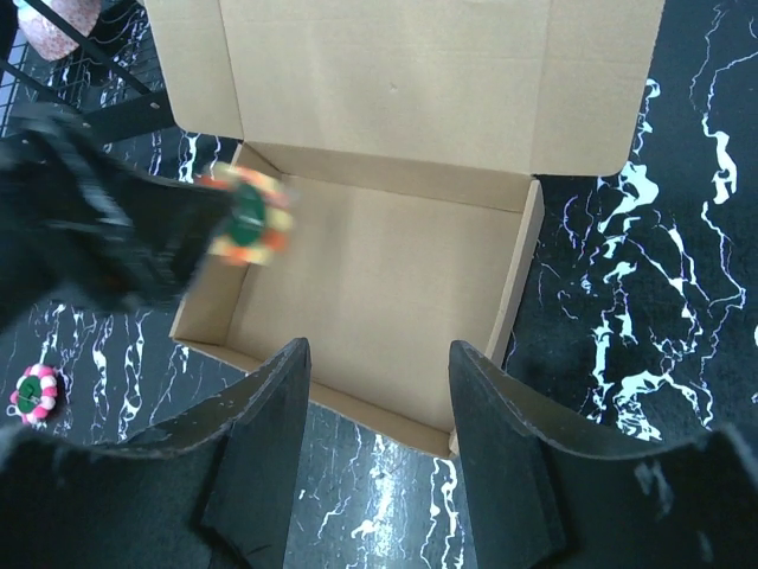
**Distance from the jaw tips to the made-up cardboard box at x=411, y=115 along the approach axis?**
0.214 m

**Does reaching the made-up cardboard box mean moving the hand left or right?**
Right

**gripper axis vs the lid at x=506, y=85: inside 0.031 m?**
No

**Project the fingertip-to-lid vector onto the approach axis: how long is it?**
0.191 m

